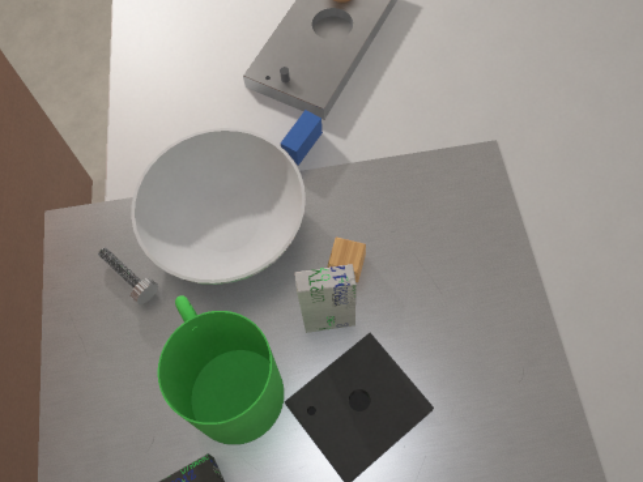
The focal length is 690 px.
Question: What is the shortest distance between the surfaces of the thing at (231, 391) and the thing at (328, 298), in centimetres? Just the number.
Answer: 3.8

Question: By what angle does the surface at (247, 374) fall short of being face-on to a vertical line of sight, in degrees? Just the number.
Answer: 0

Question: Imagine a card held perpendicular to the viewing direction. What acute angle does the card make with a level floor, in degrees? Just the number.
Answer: 24

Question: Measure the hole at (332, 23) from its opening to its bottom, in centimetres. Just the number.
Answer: 1.4

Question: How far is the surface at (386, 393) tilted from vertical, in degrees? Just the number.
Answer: 90

